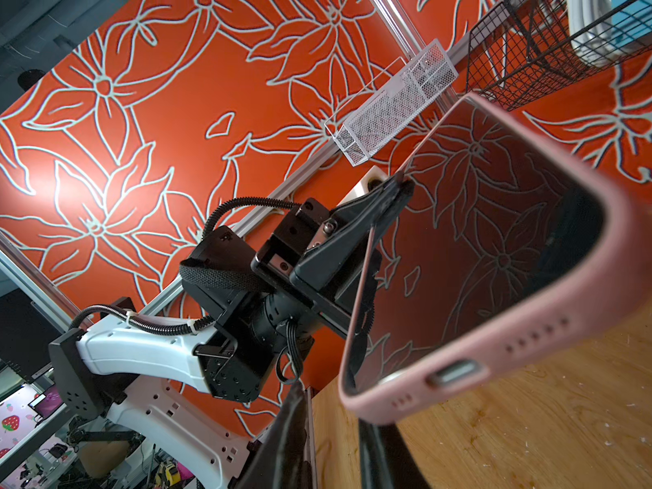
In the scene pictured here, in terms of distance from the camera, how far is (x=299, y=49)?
2.146 ft

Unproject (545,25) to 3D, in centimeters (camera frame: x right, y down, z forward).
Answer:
(33.9, -31.6, 40.3)

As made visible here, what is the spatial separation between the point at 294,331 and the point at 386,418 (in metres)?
0.159

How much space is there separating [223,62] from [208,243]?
579 mm

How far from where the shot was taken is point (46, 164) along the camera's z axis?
2.064 ft

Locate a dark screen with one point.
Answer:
(479,236)

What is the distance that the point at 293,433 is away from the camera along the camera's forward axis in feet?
0.233

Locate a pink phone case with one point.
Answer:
(585, 305)

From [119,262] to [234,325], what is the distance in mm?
578

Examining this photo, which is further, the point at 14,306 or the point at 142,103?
the point at 14,306

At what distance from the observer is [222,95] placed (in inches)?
25.53

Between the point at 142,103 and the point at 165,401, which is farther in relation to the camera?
the point at 142,103

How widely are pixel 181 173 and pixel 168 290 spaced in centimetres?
26.6

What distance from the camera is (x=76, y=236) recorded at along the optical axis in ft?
2.149

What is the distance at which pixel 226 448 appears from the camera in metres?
0.403

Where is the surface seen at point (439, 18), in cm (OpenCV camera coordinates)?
(24.4, -45.5, 56.8)

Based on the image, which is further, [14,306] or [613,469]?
[14,306]

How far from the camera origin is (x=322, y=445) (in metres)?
0.556

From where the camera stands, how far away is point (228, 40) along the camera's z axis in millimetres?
635
